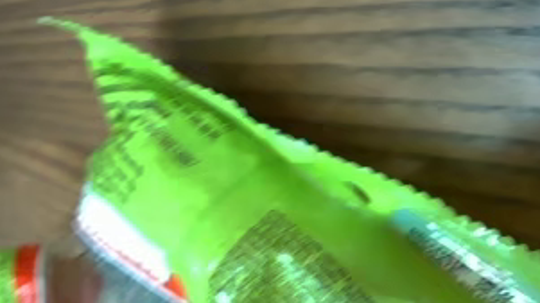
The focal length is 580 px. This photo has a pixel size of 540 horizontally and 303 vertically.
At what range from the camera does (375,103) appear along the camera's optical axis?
150 millimetres

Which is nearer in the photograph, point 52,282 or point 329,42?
point 329,42

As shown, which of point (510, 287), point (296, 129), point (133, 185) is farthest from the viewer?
point (296, 129)

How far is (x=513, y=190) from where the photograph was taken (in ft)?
0.443

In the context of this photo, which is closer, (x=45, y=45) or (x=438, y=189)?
(x=438, y=189)

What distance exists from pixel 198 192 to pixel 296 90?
0.045m

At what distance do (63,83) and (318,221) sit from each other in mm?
135

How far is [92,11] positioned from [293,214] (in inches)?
4.63

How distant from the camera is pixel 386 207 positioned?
0.123m

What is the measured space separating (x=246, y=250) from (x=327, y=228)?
1.8 centimetres

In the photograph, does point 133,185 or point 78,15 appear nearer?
point 133,185

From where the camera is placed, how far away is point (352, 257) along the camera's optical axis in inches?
4.74

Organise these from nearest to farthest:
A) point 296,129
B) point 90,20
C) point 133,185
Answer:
point 133,185, point 296,129, point 90,20

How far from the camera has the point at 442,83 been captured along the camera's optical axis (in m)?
0.139

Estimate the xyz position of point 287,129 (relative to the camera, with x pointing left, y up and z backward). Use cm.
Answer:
(-0.5, 0.6, -16.6)

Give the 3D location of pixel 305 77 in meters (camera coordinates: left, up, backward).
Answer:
(-0.010, 0.020, -0.159)

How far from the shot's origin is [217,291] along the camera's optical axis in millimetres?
127

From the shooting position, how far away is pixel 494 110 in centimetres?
13.4

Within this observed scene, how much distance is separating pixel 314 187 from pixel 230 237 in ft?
0.071

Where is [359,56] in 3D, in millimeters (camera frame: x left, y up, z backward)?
(-23, 24, -149)

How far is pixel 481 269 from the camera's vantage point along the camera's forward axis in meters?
0.116

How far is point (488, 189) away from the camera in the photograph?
5.44 inches

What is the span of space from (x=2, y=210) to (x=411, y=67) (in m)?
0.204
